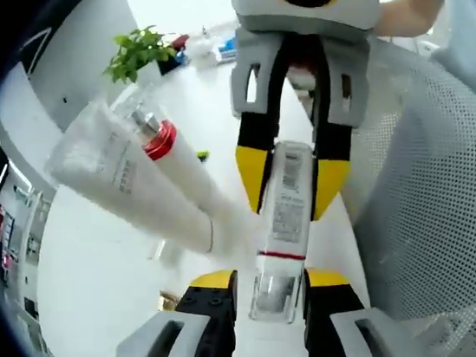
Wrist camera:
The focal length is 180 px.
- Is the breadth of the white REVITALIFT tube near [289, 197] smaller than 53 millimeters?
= yep
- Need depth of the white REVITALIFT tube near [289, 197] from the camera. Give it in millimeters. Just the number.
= 107
